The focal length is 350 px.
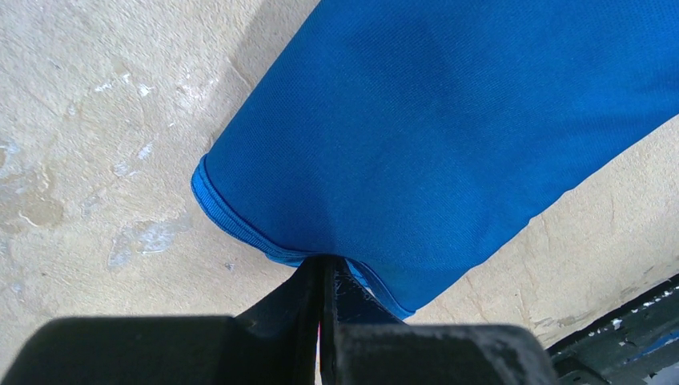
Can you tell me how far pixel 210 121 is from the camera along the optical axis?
0.357 ft

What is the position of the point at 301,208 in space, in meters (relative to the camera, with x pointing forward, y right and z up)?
(0.108, -0.014, -0.004)

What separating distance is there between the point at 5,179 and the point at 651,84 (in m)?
0.210

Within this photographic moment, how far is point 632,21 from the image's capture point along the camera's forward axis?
0.098 meters

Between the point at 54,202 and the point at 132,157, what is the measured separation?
0.112ft

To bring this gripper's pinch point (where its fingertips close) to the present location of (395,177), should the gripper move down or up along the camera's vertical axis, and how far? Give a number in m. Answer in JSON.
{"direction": "up", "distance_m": 0.031}

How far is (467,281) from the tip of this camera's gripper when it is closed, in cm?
8.2

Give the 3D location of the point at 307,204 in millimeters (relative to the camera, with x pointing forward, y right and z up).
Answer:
(108, -12, -3)

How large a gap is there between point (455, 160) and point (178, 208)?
99 millimetres

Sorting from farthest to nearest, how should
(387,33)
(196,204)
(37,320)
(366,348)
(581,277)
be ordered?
1. (581,277)
2. (37,320)
3. (196,204)
4. (387,33)
5. (366,348)

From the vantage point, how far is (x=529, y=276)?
18.8cm

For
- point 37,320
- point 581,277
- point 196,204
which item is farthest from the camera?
point 581,277

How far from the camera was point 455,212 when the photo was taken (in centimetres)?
11.9

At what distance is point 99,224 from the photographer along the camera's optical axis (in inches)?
4.90

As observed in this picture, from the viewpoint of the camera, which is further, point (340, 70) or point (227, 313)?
point (227, 313)

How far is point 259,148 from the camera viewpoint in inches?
3.84

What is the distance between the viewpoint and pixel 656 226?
0.179m

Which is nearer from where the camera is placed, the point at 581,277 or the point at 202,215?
the point at 202,215

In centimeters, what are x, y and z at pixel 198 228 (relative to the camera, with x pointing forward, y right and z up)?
(13.3, -5.7, -1.3)

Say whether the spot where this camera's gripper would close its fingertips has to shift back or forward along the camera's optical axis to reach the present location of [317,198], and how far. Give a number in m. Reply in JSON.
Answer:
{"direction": "back", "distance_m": 0.040}

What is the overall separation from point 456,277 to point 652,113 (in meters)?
0.088

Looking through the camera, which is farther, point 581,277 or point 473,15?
point 581,277

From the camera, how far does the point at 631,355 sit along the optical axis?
0.260m

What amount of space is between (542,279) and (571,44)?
0.449ft

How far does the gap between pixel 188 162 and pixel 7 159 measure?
0.053 metres

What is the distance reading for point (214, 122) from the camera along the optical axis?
0.358 feet

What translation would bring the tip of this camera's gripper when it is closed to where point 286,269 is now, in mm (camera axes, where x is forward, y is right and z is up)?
(6, -18, -8)
